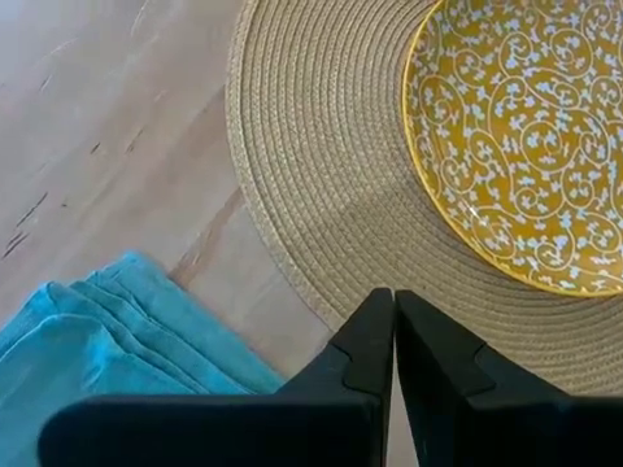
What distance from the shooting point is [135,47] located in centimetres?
24.9

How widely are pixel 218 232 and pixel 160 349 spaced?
0.07m

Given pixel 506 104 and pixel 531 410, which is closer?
pixel 531 410

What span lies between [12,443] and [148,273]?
0.09m

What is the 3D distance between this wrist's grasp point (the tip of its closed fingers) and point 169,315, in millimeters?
139

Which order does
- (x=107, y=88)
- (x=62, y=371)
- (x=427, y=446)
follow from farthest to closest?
(x=107, y=88)
(x=62, y=371)
(x=427, y=446)

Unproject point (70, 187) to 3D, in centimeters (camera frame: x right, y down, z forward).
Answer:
(-12.4, -2.4, 23.0)

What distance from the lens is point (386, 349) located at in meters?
0.07

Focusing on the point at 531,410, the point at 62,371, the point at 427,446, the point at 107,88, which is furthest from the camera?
the point at 107,88

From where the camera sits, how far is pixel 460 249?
0.24 m

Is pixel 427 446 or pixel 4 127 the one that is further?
pixel 4 127

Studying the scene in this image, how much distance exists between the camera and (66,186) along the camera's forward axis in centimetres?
23.0

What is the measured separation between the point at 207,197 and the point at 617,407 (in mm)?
221

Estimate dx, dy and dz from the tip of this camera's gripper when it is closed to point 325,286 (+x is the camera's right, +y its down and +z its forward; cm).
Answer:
(-1.3, 0.9, 12.1)

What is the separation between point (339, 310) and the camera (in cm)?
22.7

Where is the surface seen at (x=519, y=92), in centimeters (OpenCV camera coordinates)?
(13.5, -9.1, 26.0)

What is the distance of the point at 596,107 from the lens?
263 millimetres

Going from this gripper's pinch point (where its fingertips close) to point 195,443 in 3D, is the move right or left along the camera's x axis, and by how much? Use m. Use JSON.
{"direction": "left", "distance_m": 0.031}

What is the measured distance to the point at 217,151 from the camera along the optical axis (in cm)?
24.1

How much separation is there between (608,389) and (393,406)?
0.13m

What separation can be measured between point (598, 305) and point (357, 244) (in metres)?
0.16

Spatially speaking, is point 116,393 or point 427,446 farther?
point 116,393

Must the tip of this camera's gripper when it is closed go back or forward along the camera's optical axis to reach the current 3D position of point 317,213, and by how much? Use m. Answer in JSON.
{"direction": "forward", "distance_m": 0.129}

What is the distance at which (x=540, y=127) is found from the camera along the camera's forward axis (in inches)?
10.09

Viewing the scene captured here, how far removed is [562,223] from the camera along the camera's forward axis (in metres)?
0.24

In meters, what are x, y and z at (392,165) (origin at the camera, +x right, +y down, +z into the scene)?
(0.049, -0.041, 0.247)

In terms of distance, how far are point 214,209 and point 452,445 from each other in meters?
0.19
